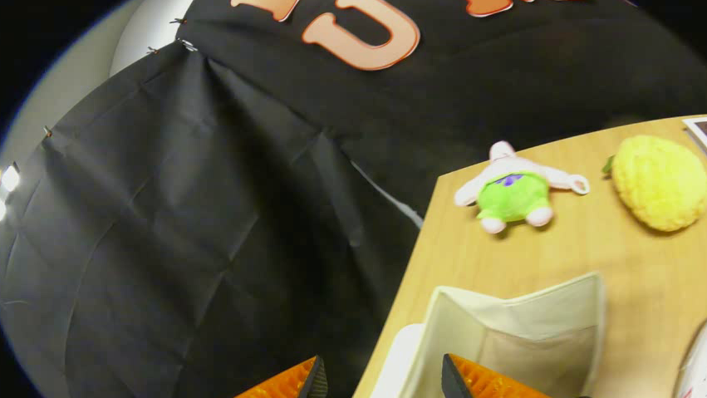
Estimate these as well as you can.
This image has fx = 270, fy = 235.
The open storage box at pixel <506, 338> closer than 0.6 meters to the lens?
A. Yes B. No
A
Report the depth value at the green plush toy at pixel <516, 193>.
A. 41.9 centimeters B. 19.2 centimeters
A
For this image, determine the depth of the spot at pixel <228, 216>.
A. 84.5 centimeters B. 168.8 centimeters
A
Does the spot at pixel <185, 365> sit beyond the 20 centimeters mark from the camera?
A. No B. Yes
B
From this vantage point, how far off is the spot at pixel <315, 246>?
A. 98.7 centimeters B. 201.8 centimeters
A
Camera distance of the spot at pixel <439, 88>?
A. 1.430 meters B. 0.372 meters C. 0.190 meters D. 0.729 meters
D
